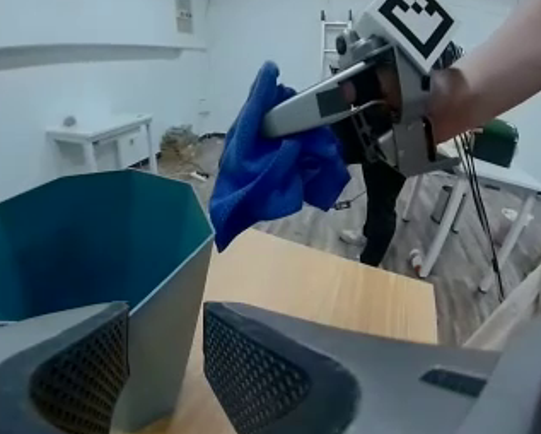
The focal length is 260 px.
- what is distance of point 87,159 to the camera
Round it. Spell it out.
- Sixty-one inches.
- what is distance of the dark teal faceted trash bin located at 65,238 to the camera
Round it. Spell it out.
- Ten inches.
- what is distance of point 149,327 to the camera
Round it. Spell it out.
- Six inches.
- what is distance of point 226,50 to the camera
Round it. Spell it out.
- One hundred thirty-nine inches.
